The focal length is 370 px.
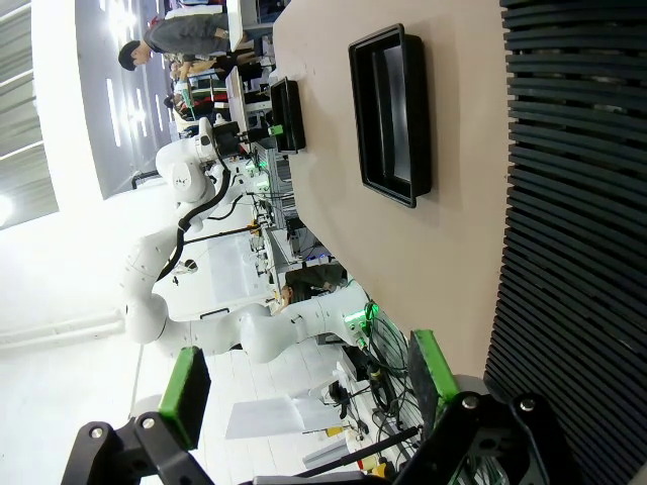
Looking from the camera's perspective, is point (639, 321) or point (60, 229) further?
point (60, 229)

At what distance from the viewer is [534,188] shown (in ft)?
0.717

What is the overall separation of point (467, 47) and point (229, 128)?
755 millimetres

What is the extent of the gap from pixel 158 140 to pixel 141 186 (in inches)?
101.51

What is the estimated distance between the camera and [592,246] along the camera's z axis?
0.181 m

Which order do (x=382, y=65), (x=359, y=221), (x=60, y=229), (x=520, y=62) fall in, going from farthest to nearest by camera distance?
(x=60, y=229) > (x=359, y=221) > (x=382, y=65) > (x=520, y=62)

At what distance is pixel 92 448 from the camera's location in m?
0.077

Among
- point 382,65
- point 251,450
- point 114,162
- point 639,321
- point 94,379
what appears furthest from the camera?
point 114,162

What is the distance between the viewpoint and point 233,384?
3.158 m

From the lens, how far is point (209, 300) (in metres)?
3.022

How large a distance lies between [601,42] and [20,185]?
491.9 centimetres

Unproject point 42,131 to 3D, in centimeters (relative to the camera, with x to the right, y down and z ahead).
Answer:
(-318.3, -132.5, 312.5)

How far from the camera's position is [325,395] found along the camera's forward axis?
1309mm

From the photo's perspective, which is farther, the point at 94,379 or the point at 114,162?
the point at 114,162

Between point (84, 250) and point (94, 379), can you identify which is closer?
point (94, 379)

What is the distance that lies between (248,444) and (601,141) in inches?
116.48

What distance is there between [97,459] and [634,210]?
249 mm

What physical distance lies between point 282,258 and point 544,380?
2.801 m

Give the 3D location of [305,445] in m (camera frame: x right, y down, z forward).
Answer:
(-0.144, 1.496, 2.529)

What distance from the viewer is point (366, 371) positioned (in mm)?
1165

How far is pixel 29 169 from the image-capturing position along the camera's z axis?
128.07 inches

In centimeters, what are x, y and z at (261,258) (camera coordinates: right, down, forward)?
(-49.5, 7.1, 283.5)

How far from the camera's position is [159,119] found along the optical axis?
5923 mm
